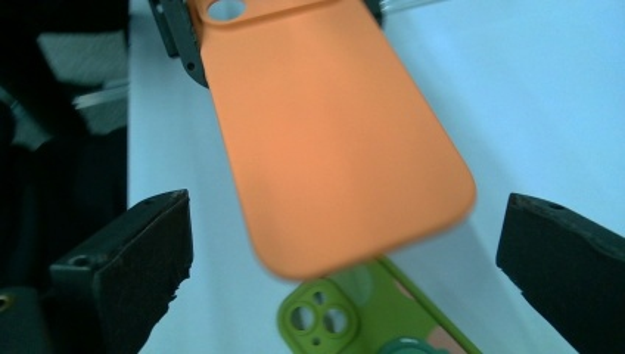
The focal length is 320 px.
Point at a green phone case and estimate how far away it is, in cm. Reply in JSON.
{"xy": [358, 311], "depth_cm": 17.9}
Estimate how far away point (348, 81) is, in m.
0.14
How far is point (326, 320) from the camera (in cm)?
17.9
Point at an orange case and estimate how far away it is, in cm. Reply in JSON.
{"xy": [354, 180], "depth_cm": 11.9}
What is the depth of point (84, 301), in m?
0.05
